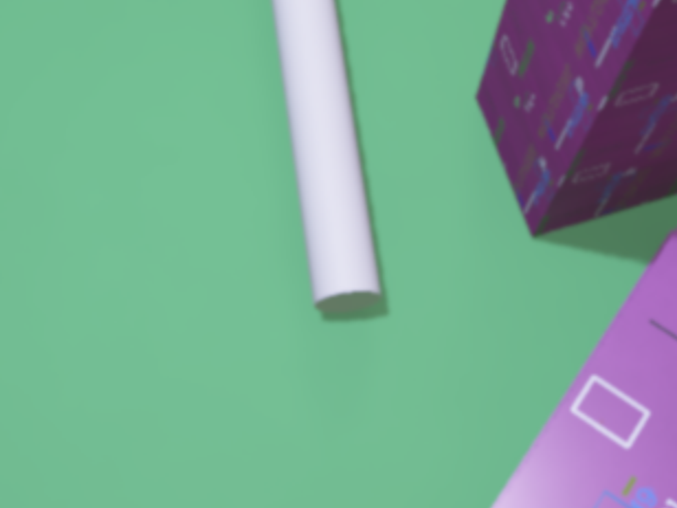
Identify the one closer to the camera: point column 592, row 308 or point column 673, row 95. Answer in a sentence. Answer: The nearer one is point column 673, row 95.
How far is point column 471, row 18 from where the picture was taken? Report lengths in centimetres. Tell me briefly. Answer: Roughly 49.5 centimetres.
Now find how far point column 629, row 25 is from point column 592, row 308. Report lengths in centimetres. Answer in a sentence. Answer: My estimate is 15.5 centimetres.
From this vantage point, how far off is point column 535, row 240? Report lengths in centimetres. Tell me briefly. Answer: 46.1 centimetres or so.
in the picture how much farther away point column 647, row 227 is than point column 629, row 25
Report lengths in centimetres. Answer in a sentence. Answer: That's about 14.2 centimetres.
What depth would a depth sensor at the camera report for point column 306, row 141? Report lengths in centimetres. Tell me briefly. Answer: About 44.6 centimetres.
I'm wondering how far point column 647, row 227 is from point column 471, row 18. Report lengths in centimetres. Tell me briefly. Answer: Close to 11.4 centimetres.
